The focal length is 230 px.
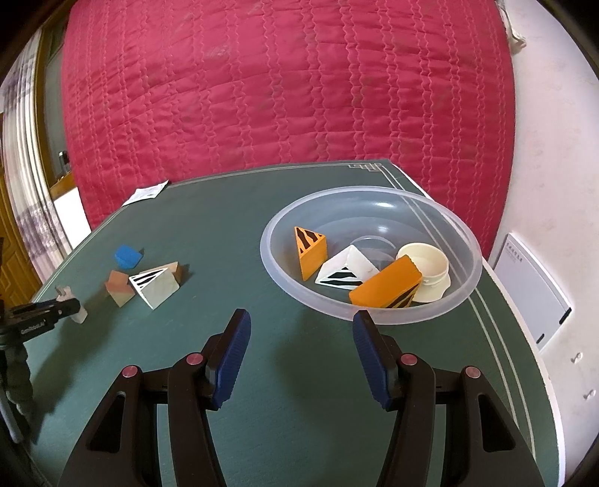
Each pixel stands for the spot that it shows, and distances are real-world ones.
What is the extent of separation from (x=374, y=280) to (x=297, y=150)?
48.9cm

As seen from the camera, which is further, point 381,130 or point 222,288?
point 381,130

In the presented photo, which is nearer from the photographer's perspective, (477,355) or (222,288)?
(477,355)

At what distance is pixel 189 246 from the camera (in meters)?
0.30

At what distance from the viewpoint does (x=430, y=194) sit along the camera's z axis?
59.3 cm

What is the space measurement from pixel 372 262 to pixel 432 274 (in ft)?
0.21

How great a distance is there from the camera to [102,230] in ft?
1.37

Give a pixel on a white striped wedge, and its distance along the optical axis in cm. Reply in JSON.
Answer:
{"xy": [343, 270], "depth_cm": 19.1}

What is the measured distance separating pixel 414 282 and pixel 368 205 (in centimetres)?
17.1

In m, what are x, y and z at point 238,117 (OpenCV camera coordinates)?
(-0.162, -0.359, 0.517)

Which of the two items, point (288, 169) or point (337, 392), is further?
point (288, 169)

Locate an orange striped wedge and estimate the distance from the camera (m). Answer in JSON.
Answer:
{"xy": [309, 252], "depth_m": 0.211}

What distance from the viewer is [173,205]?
0.45 metres

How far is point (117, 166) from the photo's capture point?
0.57 meters

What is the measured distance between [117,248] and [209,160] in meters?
0.36

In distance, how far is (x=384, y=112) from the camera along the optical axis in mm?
489

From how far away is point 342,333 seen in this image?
0.17 meters

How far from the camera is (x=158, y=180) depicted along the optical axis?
1.987ft

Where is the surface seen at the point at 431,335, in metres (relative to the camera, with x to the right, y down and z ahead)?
(0.105, 0.065, 0.155)

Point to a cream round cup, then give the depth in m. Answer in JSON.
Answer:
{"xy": [426, 272], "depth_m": 0.180}
